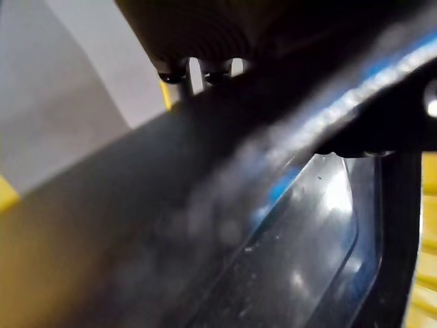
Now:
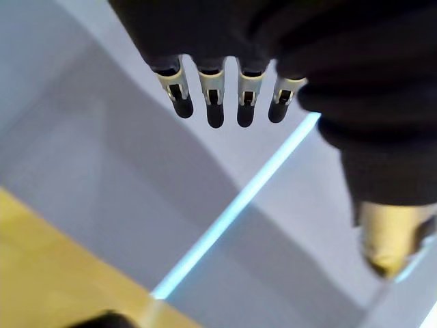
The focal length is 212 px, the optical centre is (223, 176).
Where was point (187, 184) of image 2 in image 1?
hidden
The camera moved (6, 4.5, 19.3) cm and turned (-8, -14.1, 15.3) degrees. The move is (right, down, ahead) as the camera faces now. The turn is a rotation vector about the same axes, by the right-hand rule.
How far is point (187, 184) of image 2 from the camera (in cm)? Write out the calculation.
In image 1: hidden, so can't triangulate
Depth: about 61.2 cm
